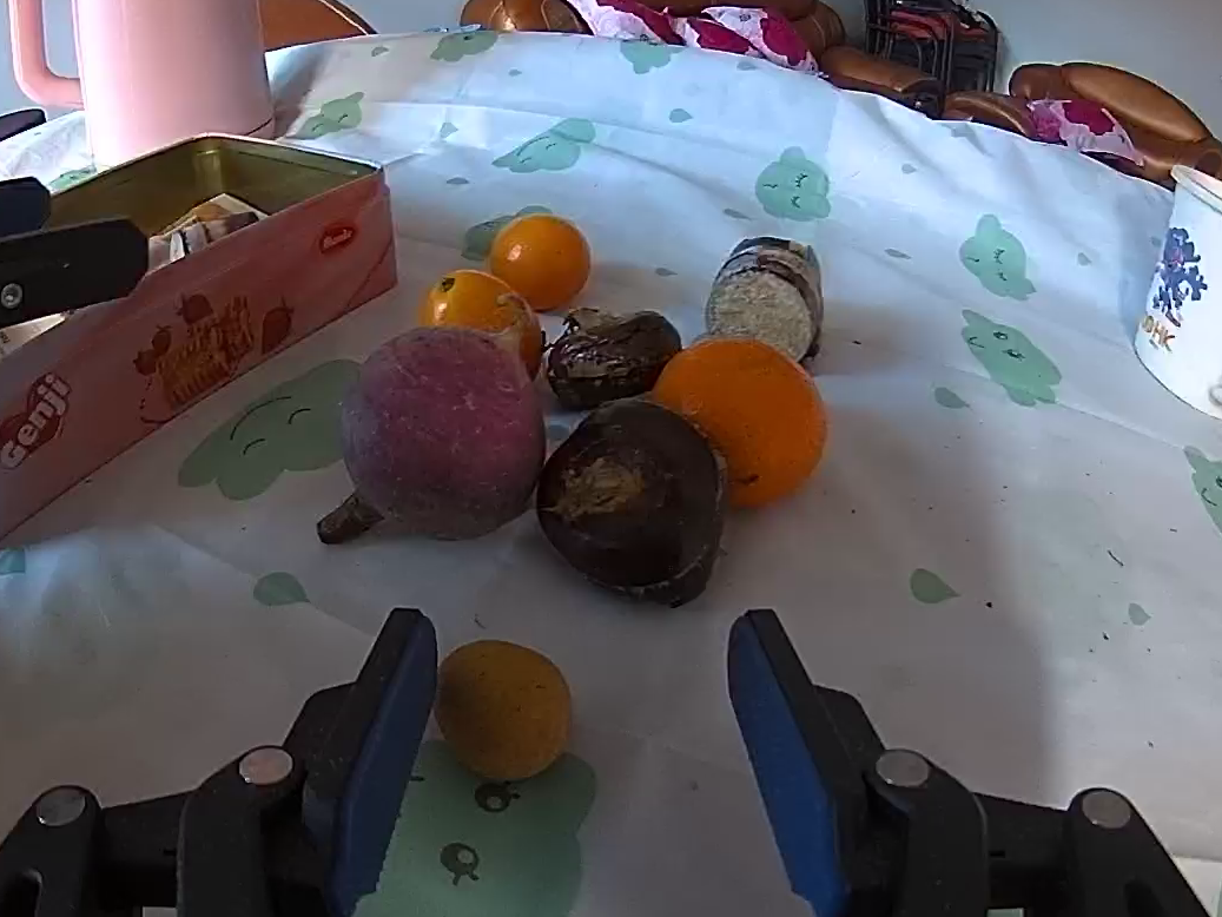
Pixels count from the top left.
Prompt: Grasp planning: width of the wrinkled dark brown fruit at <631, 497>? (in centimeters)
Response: 4.2 cm

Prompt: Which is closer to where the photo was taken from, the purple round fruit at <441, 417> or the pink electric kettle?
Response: the purple round fruit

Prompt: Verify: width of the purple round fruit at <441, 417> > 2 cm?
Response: yes

